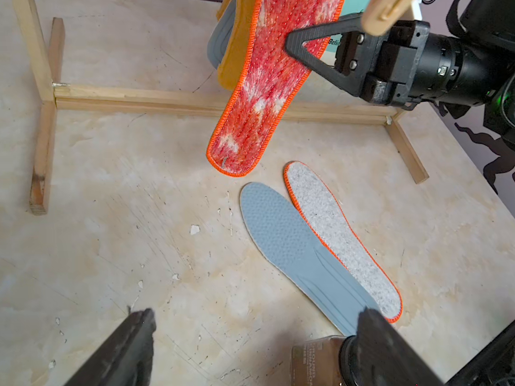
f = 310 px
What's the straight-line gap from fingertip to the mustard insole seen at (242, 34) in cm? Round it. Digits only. 23
